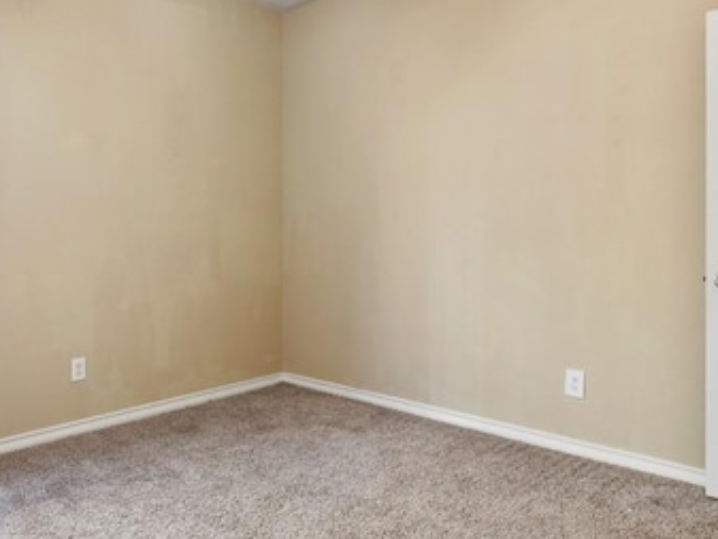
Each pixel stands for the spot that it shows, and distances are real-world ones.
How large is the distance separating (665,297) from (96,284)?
2856mm

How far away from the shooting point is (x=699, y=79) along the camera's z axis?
9.87ft

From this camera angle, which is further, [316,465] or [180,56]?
[180,56]

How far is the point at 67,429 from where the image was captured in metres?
3.48

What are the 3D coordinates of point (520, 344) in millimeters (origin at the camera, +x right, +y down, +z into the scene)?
(831, 379, 3645)

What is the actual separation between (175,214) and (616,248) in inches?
96.4

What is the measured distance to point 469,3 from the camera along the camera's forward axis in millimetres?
3681

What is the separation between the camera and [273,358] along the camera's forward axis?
473 centimetres

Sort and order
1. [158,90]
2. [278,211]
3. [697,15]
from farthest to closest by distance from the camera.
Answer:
1. [278,211]
2. [158,90]
3. [697,15]

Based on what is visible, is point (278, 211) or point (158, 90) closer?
point (158, 90)

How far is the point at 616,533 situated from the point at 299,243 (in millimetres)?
2660

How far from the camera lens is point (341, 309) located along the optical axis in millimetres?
4418

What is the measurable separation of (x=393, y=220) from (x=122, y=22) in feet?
6.50

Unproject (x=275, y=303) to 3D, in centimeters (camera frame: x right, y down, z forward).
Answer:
(-61, 23, 472)

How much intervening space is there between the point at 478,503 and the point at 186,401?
1.99 metres

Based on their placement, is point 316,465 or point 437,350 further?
point 437,350

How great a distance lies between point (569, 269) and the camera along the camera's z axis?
3449 millimetres

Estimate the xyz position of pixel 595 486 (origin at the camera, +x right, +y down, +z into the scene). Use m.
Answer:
(1.00, 0.92, 3.07)

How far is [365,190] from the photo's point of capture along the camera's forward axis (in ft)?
13.9

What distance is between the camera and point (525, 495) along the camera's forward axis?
2.95 m

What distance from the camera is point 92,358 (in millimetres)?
3576

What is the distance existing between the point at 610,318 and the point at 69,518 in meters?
2.56

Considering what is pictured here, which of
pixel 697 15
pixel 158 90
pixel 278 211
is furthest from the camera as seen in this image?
pixel 278 211
